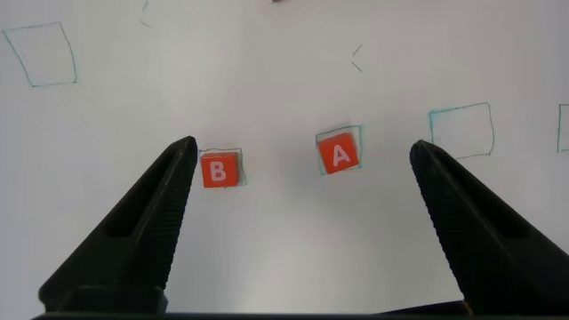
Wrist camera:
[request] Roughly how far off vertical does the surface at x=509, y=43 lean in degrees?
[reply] 90
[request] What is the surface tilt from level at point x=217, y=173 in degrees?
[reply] 1
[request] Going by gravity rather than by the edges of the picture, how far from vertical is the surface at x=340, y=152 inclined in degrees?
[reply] 89
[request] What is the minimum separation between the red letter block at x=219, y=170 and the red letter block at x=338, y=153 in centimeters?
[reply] 7.3
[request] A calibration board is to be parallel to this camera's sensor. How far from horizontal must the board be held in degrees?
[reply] 13
